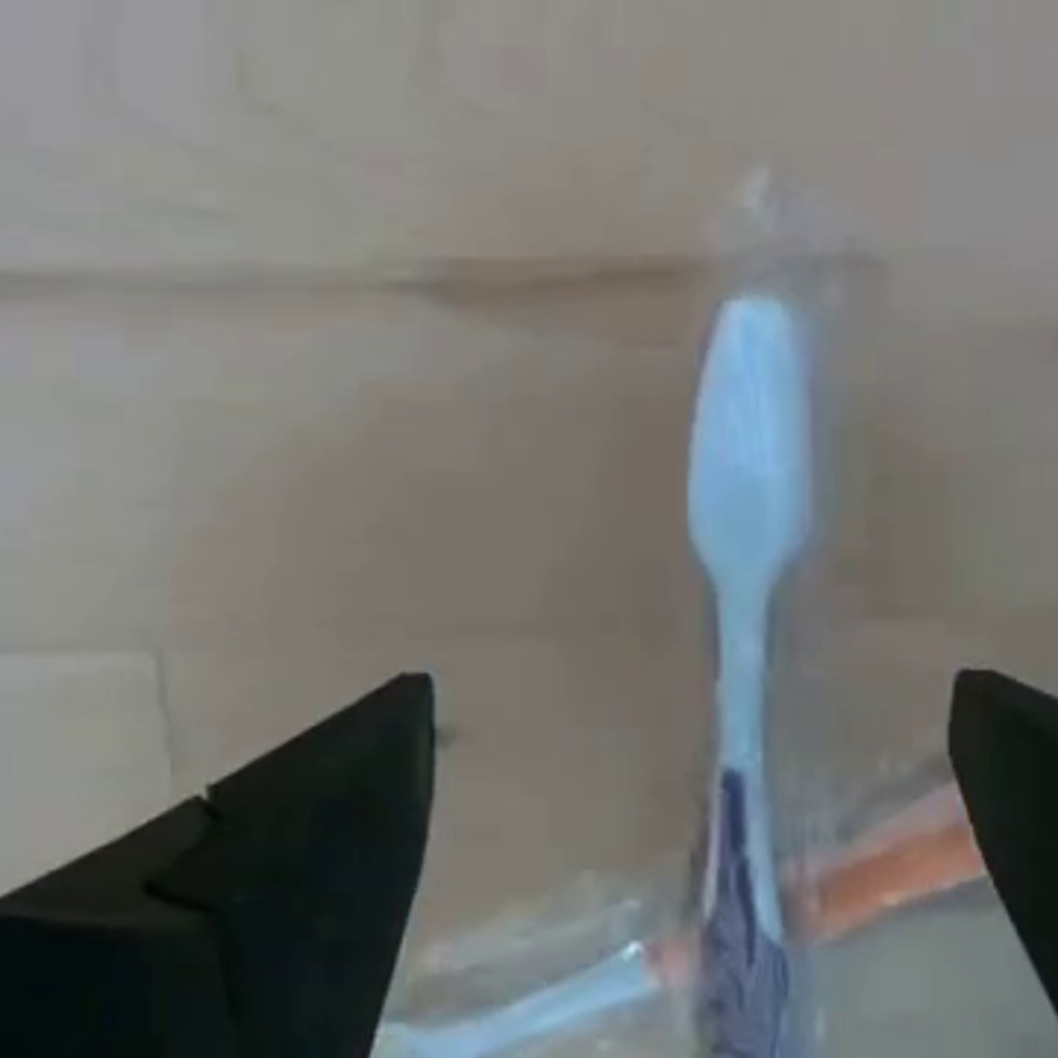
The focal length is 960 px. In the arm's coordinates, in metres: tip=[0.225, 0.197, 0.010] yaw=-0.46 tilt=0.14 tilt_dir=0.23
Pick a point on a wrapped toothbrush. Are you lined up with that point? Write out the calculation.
Wrapped toothbrush: pixel (742, 559)
Where the gripper would land: (668, 659)
Offset right in the picture ≈ 0.009 m
Offset up in the picture ≈ 0.013 m
Picture right, in the arm's axes = (cos(yaw), sin(yaw)) = (cos(-0.46), sin(-0.46)) = (0.896, -0.444)
Picture up, in the arm's axes = (-sin(yaw), cos(yaw)) = (0.444, 0.896)
Move = offset right · picture right + offset up · picture up = 0.009 · (0.896, -0.444) + 0.013 · (0.444, 0.896) = (0.014, 0.008) m
New position = tip + move = (0.225, 0.197) + (0.014, 0.008) = (0.239, 0.205) m
Distance to move = √(0.014² + 0.008²) = 0.016 m
Lined up (within 0.02 m)? 0.016 < 0.02, so yes
